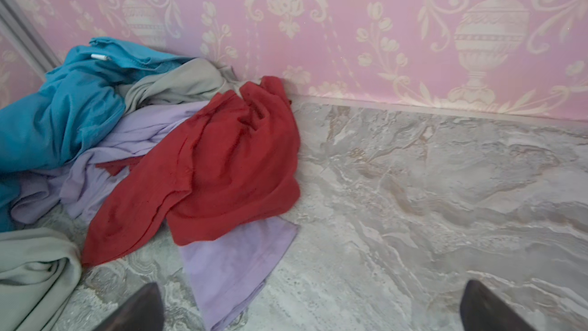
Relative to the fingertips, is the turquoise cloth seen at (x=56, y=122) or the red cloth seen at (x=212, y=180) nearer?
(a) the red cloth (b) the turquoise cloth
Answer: (a) the red cloth
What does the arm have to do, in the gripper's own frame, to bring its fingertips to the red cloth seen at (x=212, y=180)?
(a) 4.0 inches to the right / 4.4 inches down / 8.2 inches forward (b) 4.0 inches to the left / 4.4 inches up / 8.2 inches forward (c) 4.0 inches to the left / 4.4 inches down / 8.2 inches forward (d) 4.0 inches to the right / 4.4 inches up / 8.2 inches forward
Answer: (c) 4.0 inches to the left / 4.4 inches down / 8.2 inches forward
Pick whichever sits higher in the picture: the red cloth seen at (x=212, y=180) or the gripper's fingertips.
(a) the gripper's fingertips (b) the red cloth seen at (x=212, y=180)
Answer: (b) the red cloth seen at (x=212, y=180)
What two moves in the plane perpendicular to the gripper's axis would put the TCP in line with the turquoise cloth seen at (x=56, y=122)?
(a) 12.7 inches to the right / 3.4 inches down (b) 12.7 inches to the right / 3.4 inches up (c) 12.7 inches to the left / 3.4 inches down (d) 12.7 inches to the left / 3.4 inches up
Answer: (c) 12.7 inches to the left / 3.4 inches down
